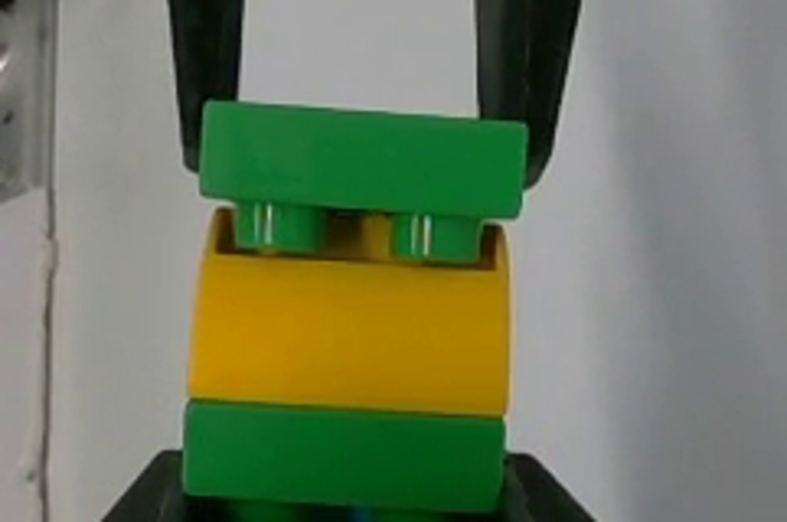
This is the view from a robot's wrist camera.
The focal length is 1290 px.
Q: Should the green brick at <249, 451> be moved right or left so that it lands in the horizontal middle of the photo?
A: right
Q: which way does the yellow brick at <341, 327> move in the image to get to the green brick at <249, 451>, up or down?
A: down
